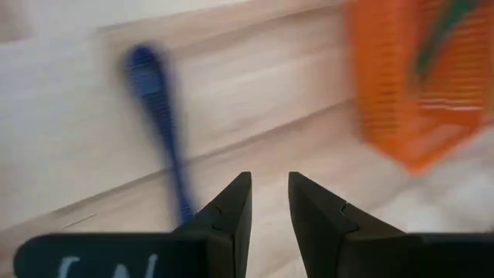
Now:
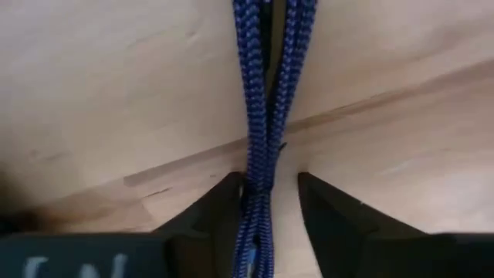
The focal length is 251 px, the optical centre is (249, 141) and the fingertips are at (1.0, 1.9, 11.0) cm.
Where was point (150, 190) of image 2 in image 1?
[74, 219]
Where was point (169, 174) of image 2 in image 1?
[94, 204]
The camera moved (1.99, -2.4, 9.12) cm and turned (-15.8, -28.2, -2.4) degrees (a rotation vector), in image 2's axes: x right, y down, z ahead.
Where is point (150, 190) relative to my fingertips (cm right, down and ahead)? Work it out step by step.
In image 1: (74, 219)
Lens distortion: small
With the camera's turn undone = (74, 219) rotated by (15.8, 28.2, 2.4) degrees = (222, 136)
Shift in x = 222 - 150 = 72 px
Pixels from centre = 222 - 249 = -27 px
Depth = (focal length * move right - pixels from centre * move ahead) / shift = (251 * 1.99 - (-27) * 9.12) / 72 = (499.49 - (-246.24)) / 72 = 745.73 / 72 = 10.4 cm
Right of the camera = (x - centre x) * depth / focal length = (150 - 249) * 10.4 / 251 = -4.1 cm
Down from the camera = (y - centre y) * depth / focal length = (190 - 141) * 10.4 / 251 = 2.0 cm
From the fingertips = (right, down, depth) - fingertips = (-4.1, 2.0, 10.4) - (1.0, 1.9, 11.0) = (-5.1, 0.1, -0.6) cm
Would the fingertips close on that exact spot? no
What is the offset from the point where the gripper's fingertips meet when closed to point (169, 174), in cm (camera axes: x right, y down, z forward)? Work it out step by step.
In image 1: (94, 204)
Lens distortion: small
With the camera's turn undone = (94, 204) rotated by (15.8, 28.2, 2.4) degrees = (235, 125)
Shift in x = 235 - 169 = 66 px
Pixels from centre = 235 - 249 = -14 px
Depth = (focal length * move right - pixels from centre * move ahead) / shift = (251 * 1.99 - (-14) * 9.12) / 66 = (499.49 - (-127.68)) / 66 = 627.17 / 66 = 9.5 cm
Right of the camera = (x - centre x) * depth / focal length = (169 - 249) * 9.5 / 251 = -3.0 cm
Down from the camera = (y - centre y) * depth / focal length = (174 - 141) * 9.5 / 251 = 1.2 cm
From the fingertips = (right, down, depth) - fingertips = (-3.0, 1.2, 9.5) - (1.0, 1.9, 11.0) = (-4.0, -0.7, -1.5) cm
Would the fingertips close on that exact spot? maybe
